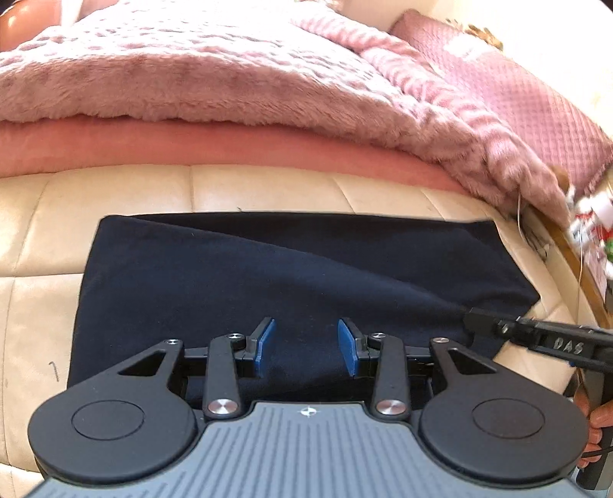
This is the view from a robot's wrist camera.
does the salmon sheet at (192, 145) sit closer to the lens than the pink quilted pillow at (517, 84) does yes
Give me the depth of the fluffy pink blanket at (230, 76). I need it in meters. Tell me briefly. The distance from the camera to the fluffy pink blanket at (230, 76) is 0.320 m.
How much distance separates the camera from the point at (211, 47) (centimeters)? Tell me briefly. The point at (211, 47) has a depth from the camera of 32.5 cm.
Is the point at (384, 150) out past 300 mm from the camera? yes
